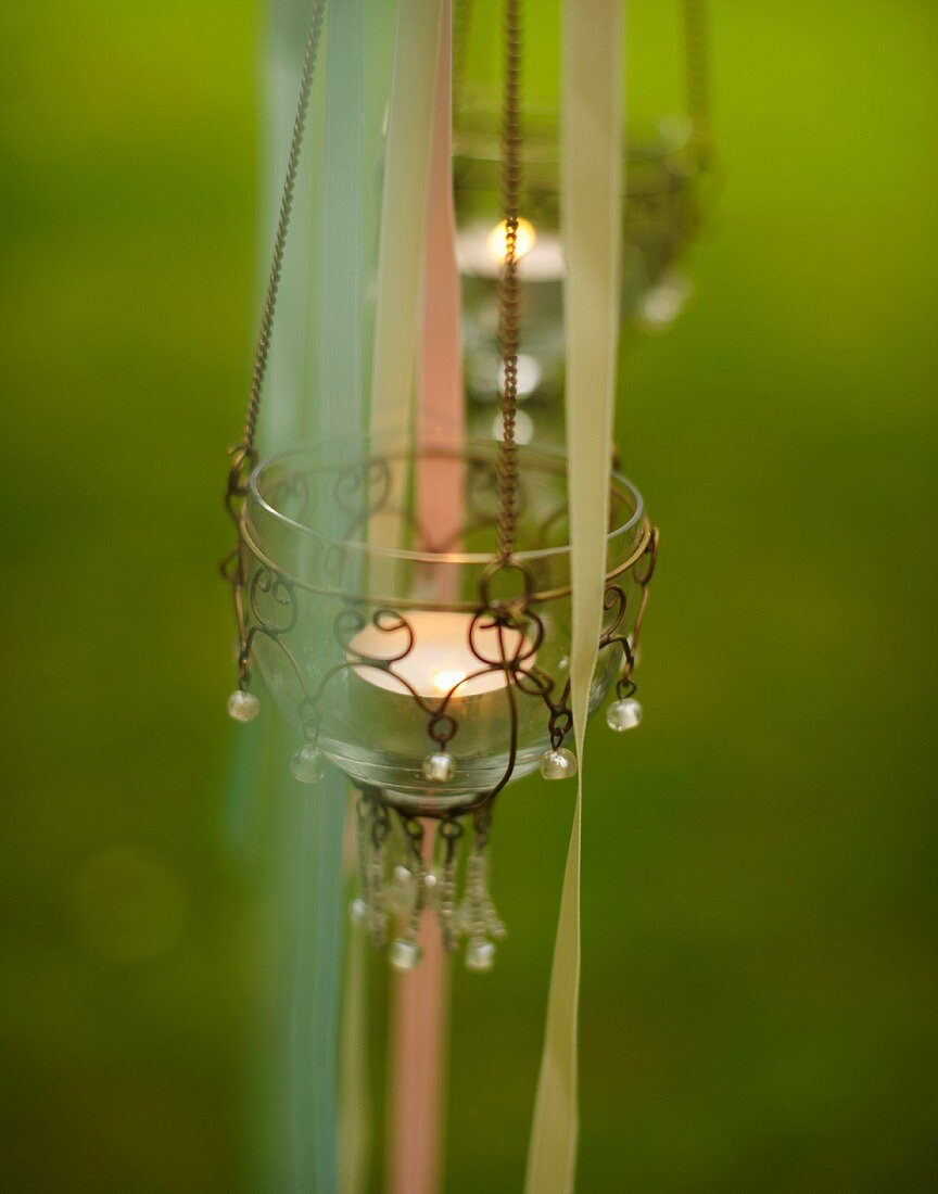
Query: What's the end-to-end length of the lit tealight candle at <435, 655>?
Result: 36 mm
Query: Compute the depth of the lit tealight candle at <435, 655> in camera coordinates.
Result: 497 mm
